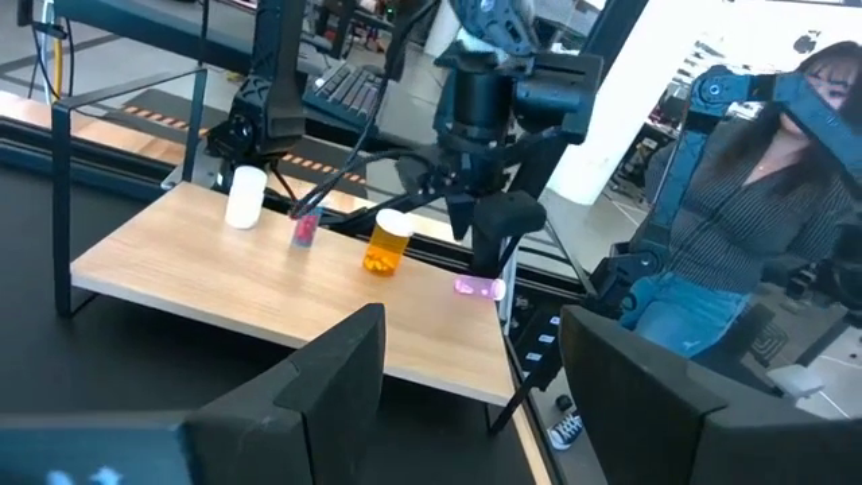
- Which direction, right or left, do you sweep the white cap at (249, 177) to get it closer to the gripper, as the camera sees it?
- right
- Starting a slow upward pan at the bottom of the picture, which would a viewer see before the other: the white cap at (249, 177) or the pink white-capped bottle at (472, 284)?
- the pink white-capped bottle
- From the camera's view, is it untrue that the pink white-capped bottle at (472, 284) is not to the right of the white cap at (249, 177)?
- yes
